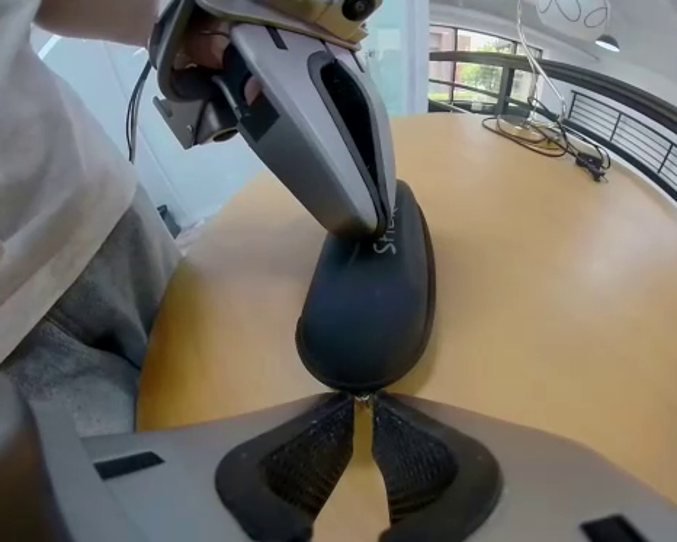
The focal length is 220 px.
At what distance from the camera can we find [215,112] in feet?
0.286

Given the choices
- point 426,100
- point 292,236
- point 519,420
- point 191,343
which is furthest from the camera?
point 426,100

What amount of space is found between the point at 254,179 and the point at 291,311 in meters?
0.274

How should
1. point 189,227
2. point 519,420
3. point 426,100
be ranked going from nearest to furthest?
point 519,420
point 426,100
point 189,227

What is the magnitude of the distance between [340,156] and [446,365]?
12.4 centimetres

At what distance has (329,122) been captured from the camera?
0.077m

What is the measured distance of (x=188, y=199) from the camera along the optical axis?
5.278 feet

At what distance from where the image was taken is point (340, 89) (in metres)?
0.099

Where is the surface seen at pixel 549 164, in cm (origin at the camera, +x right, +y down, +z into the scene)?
(34.8, -18.8, 25.5)

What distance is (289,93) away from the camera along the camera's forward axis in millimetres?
65

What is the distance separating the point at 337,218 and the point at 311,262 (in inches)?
4.11

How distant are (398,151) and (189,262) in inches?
13.09

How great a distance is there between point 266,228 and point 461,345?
217 mm

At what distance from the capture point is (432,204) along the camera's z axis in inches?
8.58

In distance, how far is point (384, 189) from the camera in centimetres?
9.7

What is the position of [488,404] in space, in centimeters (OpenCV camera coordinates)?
(8.3, 7.5, 9.3)

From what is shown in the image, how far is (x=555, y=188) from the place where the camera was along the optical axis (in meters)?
0.211

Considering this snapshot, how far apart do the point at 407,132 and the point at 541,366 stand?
1.430 feet

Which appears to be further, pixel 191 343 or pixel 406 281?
pixel 191 343

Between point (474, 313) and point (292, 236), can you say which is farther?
point (292, 236)

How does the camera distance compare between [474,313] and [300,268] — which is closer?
[474,313]

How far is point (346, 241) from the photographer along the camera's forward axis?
0.108 m

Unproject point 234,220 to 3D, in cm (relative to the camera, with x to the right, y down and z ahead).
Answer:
(-13.2, -6.5, 26.9)
